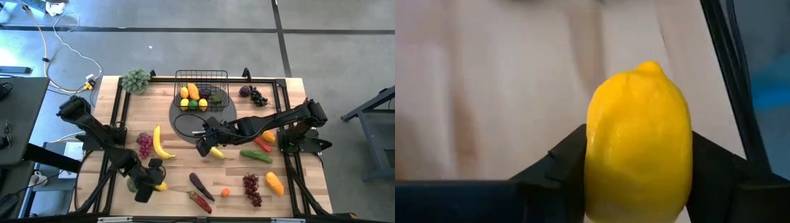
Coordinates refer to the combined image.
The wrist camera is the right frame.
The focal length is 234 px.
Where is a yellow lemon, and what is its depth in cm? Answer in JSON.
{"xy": [639, 143], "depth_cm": 7.7}
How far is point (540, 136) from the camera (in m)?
0.18
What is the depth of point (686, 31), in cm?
22.2
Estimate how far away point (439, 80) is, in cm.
16.8
